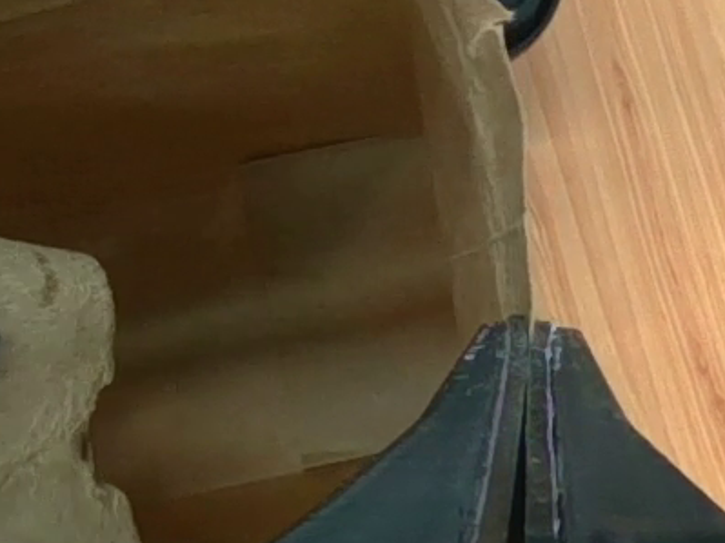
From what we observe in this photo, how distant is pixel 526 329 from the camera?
0.460 ft

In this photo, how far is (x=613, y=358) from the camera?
52.2cm

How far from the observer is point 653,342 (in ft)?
1.726

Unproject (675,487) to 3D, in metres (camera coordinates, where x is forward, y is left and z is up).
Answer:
(0.091, -0.025, -0.017)

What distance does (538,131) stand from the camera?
1.730 ft

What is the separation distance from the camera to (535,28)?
42.7 cm

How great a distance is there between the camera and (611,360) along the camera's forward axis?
522 mm

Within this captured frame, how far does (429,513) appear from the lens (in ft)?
0.286

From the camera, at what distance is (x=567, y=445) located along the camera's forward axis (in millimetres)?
100

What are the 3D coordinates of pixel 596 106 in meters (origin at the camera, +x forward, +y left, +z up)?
(0.533, -0.110, 0.077)

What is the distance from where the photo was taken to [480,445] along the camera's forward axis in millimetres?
101
